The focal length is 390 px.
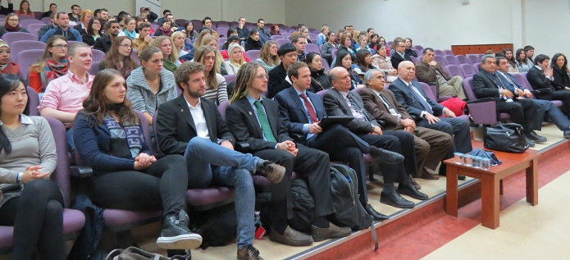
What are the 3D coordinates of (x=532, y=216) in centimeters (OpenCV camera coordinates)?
(155, 54, 244)

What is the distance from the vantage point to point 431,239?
213 cm

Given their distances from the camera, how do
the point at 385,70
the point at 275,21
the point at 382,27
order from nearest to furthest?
1. the point at 385,70
2. the point at 382,27
3. the point at 275,21

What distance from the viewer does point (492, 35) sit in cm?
796

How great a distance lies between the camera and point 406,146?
99.5 inches

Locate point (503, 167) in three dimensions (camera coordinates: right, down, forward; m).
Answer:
(1.30, 0.23, 2.33)

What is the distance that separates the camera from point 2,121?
1.61 metres

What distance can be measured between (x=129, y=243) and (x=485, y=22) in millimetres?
8411

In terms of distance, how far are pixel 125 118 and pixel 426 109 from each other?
2.43m

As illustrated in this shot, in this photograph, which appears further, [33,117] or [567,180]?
[567,180]

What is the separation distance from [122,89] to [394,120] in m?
1.85

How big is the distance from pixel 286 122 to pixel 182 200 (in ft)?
3.35

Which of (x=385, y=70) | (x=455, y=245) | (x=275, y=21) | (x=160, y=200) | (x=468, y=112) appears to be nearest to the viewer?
(x=160, y=200)

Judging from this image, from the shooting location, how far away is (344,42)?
576 cm

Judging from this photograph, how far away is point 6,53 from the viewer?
8.95 feet

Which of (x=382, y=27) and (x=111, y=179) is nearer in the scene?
(x=111, y=179)

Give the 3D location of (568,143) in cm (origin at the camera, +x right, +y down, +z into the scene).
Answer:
(290, 13, 399)

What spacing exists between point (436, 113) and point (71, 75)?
111 inches

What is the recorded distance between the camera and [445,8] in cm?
866

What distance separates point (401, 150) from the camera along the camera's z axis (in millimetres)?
2535

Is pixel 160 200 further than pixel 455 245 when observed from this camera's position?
No

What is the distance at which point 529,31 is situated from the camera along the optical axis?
7.60 m

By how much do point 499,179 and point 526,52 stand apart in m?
5.57
